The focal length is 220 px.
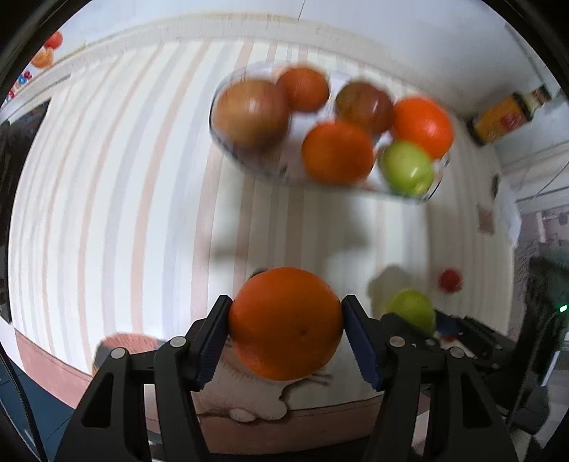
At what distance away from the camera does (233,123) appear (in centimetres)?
14.9

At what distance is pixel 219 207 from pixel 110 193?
127 millimetres

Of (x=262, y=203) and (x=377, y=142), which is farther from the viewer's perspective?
(x=377, y=142)

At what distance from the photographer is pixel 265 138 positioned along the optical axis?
0.160 m

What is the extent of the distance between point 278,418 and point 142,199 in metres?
0.272

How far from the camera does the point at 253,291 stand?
0.099 metres

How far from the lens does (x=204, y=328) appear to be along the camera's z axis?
0.083m

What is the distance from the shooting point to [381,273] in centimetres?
22.0

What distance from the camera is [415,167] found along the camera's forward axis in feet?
0.567

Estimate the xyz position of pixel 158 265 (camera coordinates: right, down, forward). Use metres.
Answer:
(-0.119, 0.023, 0.178)

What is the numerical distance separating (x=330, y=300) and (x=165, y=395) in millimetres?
82

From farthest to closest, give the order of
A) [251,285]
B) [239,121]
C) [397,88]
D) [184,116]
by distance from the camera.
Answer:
[397,88] > [184,116] > [239,121] > [251,285]

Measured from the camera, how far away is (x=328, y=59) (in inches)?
9.52

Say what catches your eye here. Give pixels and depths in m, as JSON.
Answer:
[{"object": "round orange fruit", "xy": [285, 323], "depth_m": 0.090}]

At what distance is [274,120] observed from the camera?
0.497ft

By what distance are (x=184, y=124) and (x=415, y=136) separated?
0.251 meters

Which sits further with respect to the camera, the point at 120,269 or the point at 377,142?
the point at 377,142

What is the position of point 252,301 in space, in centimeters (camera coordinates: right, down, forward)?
(-1.5, 2.7, 9.6)
